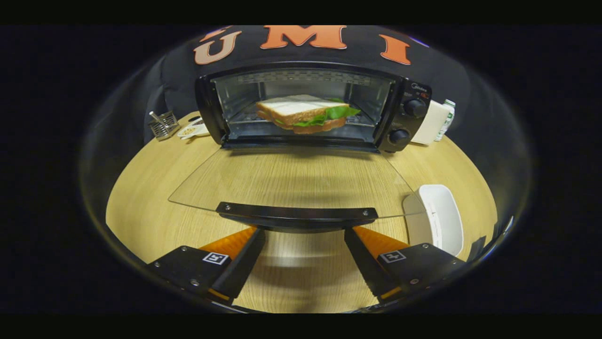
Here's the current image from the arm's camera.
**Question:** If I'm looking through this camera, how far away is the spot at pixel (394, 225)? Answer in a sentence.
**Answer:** The spot at pixel (394, 225) is at a depth of 181 mm.

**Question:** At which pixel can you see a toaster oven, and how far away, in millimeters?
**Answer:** (312, 108), 186 mm

